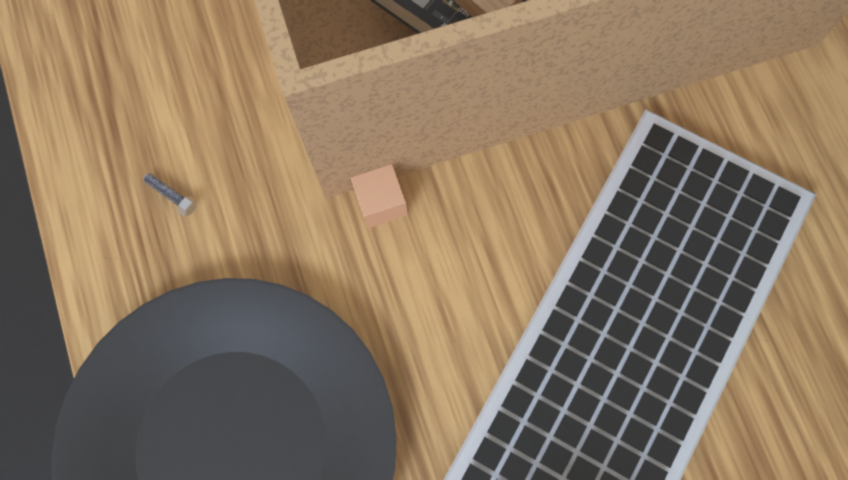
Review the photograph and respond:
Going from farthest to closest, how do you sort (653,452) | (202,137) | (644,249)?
(202,137) > (644,249) > (653,452)

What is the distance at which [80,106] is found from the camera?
0.631 m

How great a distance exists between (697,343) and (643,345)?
36 millimetres

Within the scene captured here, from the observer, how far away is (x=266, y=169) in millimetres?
615

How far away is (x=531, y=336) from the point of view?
0.565 m

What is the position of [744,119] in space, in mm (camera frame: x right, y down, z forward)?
(232, -87, 618)

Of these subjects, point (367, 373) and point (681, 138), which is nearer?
point (367, 373)

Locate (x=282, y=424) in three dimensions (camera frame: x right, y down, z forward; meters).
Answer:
(-0.093, 0.121, 0.563)

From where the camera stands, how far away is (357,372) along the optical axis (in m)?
0.558

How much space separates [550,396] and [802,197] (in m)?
0.223

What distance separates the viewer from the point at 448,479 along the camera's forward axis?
542mm

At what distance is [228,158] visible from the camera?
618 millimetres

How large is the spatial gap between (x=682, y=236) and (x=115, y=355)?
38.6cm

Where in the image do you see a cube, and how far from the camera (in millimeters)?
(379,196), 576 millimeters

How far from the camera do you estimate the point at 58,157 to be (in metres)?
0.620

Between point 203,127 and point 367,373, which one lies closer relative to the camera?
point 367,373

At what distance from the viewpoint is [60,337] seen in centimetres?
139.3

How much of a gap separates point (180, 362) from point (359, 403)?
0.410ft
